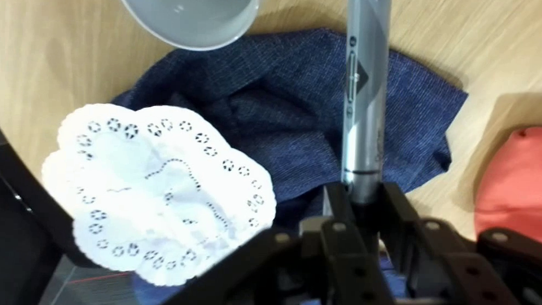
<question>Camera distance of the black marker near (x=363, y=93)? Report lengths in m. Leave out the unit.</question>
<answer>0.151</answer>
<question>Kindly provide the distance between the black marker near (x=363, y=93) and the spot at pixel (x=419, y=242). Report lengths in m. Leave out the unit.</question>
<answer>0.060</answer>
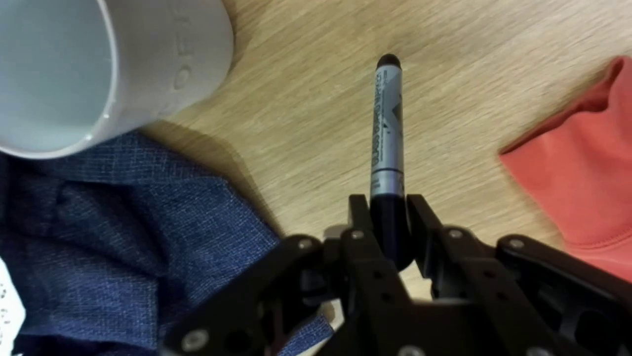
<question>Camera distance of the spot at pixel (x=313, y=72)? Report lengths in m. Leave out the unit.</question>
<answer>0.239</answer>
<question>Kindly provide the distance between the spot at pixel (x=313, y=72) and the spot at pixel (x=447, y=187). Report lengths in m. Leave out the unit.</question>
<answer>0.121</answer>
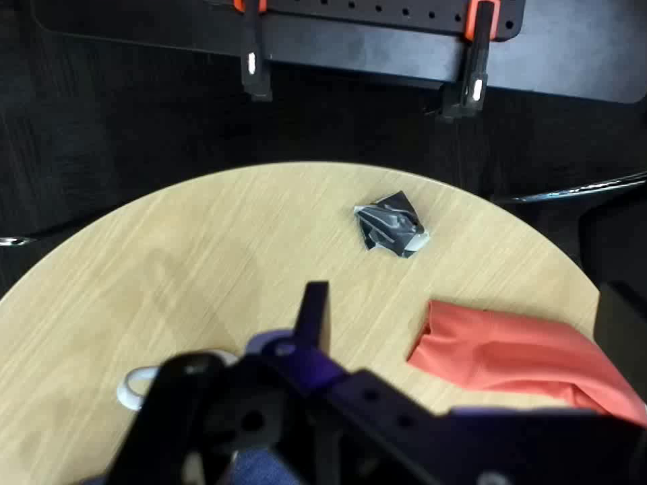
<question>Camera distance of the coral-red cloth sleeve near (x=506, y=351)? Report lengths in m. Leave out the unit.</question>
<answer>0.571</answer>
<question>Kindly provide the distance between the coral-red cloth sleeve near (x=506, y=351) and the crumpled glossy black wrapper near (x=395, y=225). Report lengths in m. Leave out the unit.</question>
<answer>0.206</answer>
